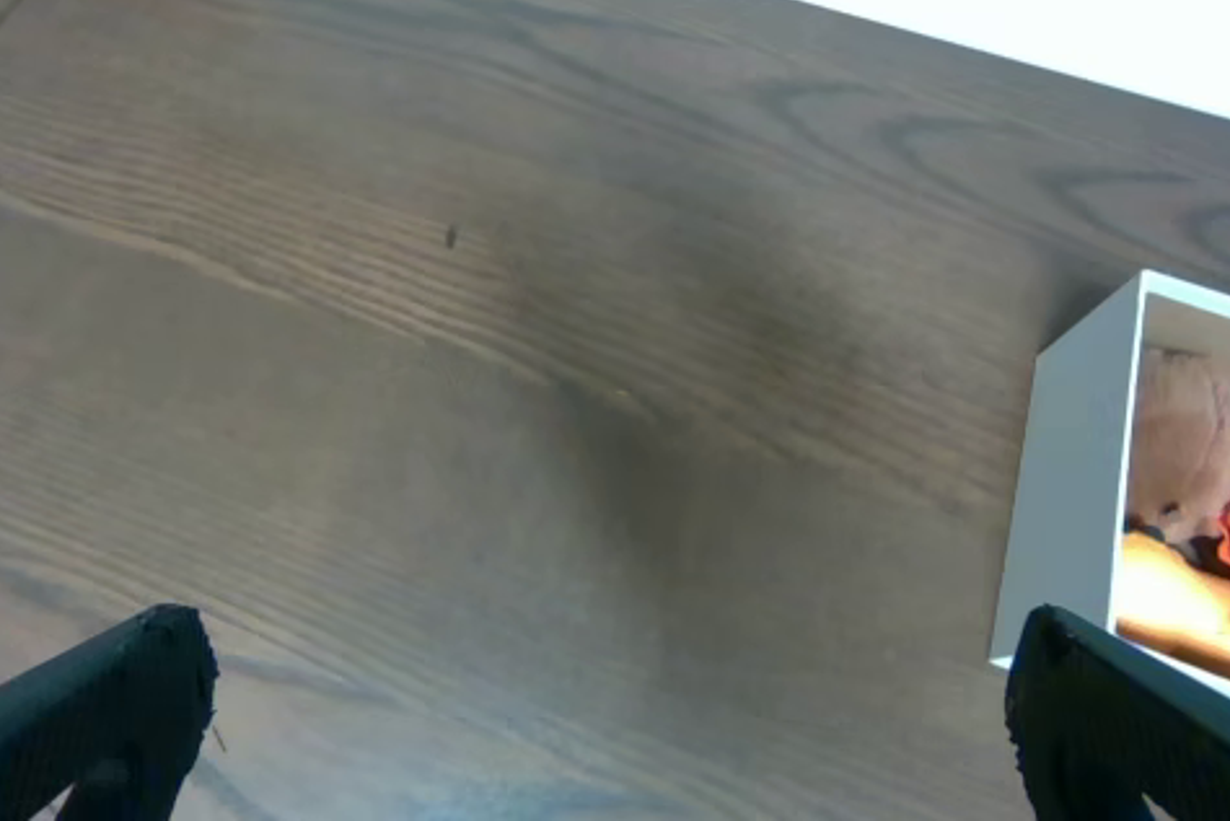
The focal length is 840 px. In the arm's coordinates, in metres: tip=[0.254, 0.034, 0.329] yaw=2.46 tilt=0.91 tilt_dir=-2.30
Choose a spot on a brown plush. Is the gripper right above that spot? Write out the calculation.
Brown plush: at (1192, 423)
Where the gripper would land: (546, 740)
Error right in the image: about 0.296 m
Error up in the image: about 0.132 m
Image right, in the arm's axes = (cos(yaw), sin(yaw)) = (cos(2.46), sin(2.46)) = (-0.777, 0.630)
Image up, in the arm's axes = (-sin(yaw), cos(yaw)) = (-0.630, -0.777)
Move = error right * image right + error up * image up = 0.296 * (-0.777, 0.630) + 0.132 * (-0.630, -0.777) = (-0.313, 0.084) m
New position = tip + move = (0.254, 0.034) + (-0.313, 0.084) = (-0.059, 0.118) m
Length of the move = sqrt((-0.313)^2 + 0.084^2) = 0.324 m
Lined up (within 0.02 m)? 0.324 >= 0.02, so no
